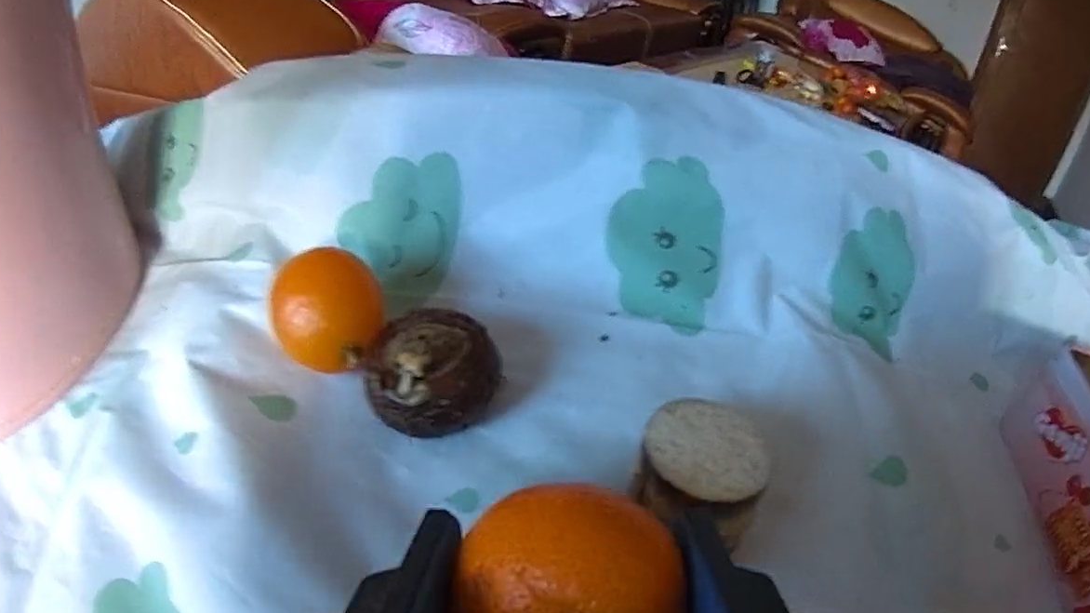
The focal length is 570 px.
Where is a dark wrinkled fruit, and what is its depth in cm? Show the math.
Pixel: (433, 371)
Edge pixels: (368, 398), (496, 347)
Size in pixels = sqrt((496 - 368)**2 + (398 - 347)**2) = 138 px
True size ~ 3.8 cm
Depth = focal length * true size / size in pixels = 570 * 3.8 / 138 = 15.7 cm
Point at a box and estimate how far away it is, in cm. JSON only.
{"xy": [1038, 431], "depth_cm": 16.9}
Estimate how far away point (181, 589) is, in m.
0.106
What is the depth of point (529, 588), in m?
0.091
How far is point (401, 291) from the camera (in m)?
0.194
